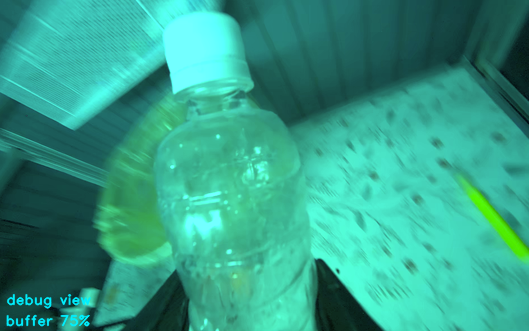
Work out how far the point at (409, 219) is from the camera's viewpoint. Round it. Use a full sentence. In camera coordinates, the point at (409, 219) has a depth of 35 centimetres.
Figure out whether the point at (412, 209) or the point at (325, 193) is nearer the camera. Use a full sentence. Of the point at (325, 193) and the point at (412, 209), the lower depth value goes to the point at (412, 209).
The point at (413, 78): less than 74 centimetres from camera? Yes.
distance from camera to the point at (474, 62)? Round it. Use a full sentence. The estimated depth of the point at (474, 62) from the camera is 42 centimetres.
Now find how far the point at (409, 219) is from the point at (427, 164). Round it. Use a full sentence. The distance of the point at (427, 164) from the point at (409, 219) is about 11 centimetres.
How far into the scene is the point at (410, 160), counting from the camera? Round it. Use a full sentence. Looking through the camera, the point at (410, 160) is about 39 centimetres away.
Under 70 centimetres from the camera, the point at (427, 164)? Yes.
